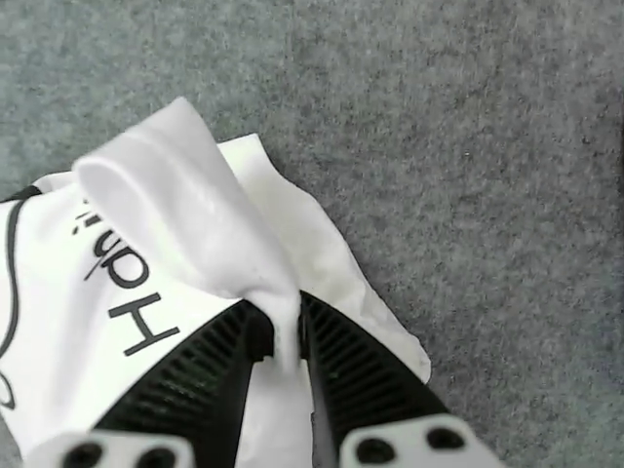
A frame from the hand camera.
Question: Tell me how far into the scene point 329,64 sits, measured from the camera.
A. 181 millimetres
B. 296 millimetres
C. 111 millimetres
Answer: A

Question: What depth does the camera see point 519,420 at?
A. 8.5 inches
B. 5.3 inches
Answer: A

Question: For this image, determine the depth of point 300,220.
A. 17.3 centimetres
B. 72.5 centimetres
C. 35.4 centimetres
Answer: A

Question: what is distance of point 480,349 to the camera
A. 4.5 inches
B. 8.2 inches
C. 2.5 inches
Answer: B

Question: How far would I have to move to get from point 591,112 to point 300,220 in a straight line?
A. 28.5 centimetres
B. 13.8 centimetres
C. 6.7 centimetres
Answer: B

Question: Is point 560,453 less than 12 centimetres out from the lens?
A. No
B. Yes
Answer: A

